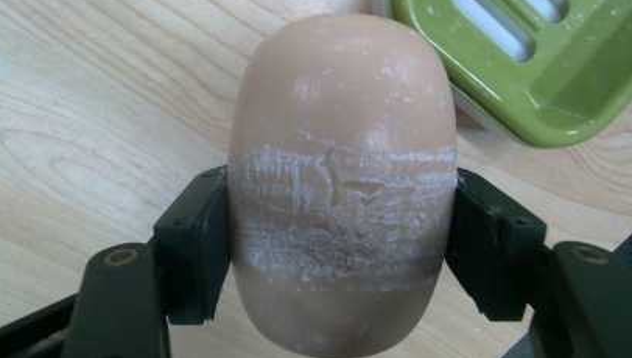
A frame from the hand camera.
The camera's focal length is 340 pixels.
The Euclidean distance from pixel [595, 129] to the wooden worktop at [86, 109] measures 192 mm.
Measured in 3D, the distance from the green soap dish at [531, 63] to pixel [14, 13] is 198 mm.
The camera's distance to the wooden worktop at [86, 109] comes out to 136 mm.
Looking through the camera, the green soap dish at [531, 63] is about 135 mm away.
Going straight from pixel [586, 164] to pixel [433, 318] covers 108 mm.
In camera coordinates, pixel [595, 129] has a depth of 118 mm.
